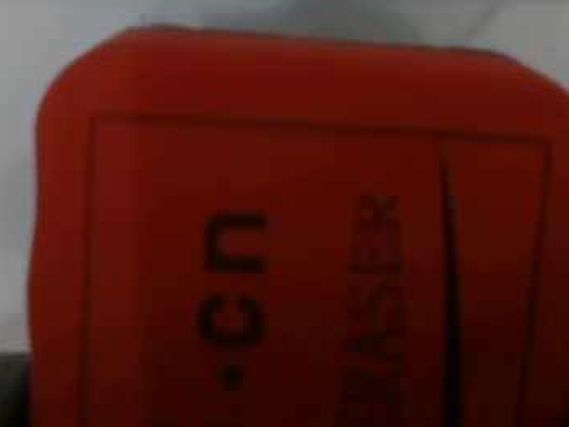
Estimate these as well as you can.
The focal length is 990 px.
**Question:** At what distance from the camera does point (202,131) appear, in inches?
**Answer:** 3.7

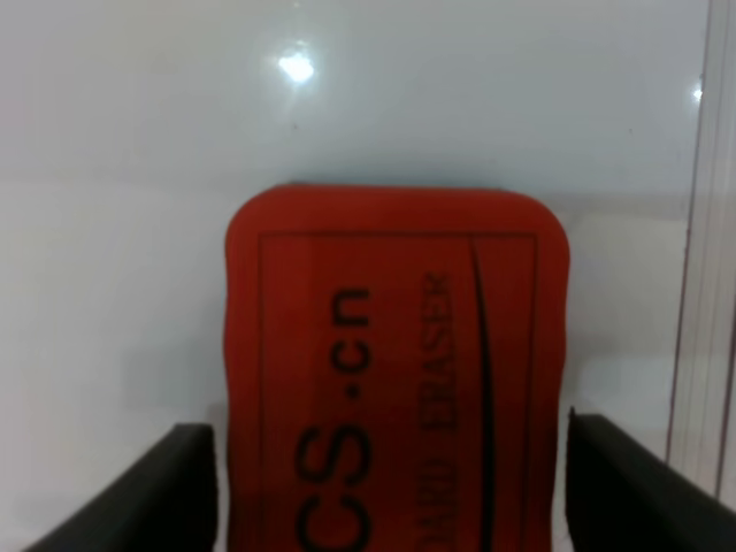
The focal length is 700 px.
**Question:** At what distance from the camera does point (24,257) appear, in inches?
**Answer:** 5.6

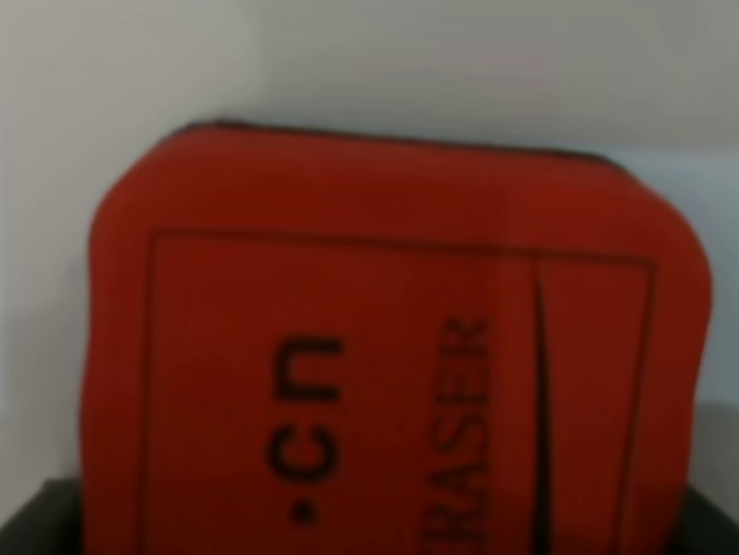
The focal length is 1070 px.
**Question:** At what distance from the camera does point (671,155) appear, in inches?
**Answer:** 4.5

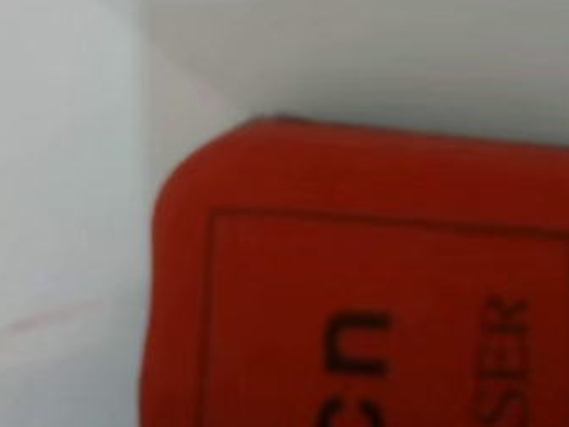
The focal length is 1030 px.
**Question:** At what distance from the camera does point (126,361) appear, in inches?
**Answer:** 4.8

